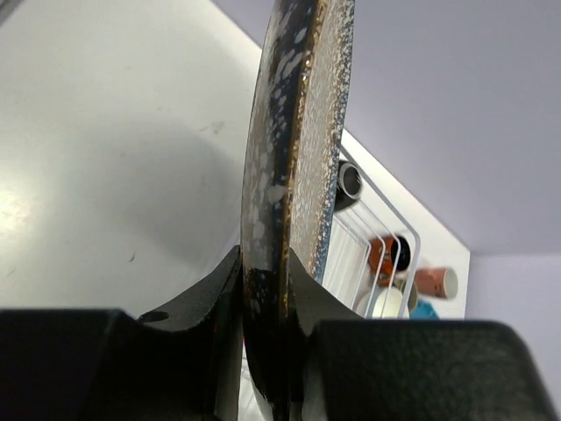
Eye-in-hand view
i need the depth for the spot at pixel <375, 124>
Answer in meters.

0.648 meters.

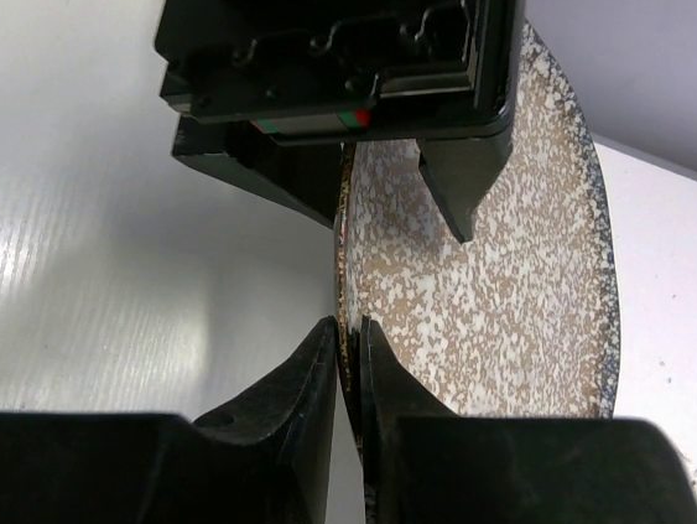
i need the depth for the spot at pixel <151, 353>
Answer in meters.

0.224 meters.

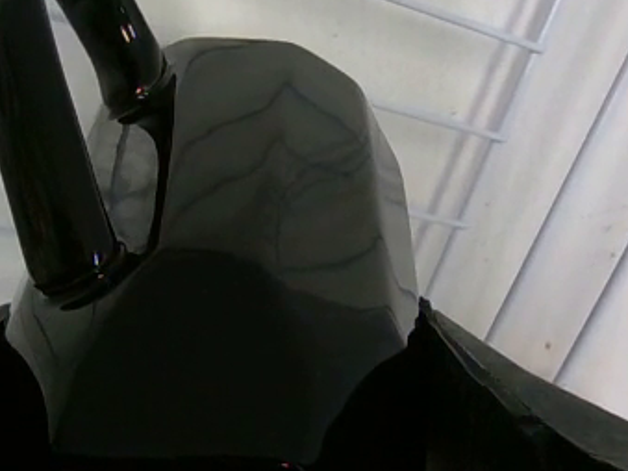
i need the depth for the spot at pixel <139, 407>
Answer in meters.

0.096 meters.

